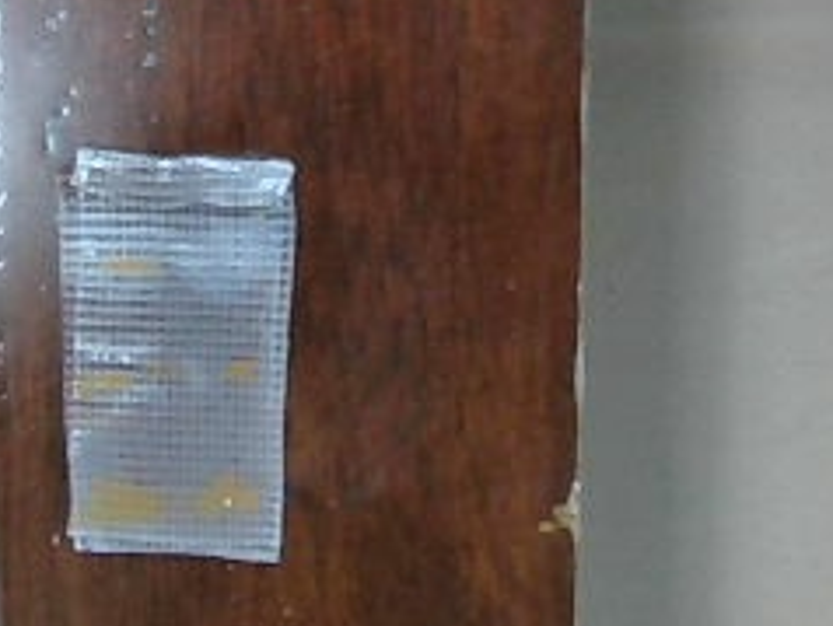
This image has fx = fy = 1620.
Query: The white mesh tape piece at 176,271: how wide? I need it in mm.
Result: I'd estimate 32 millimetres.
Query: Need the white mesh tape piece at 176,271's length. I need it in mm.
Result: It's about 59 millimetres long.
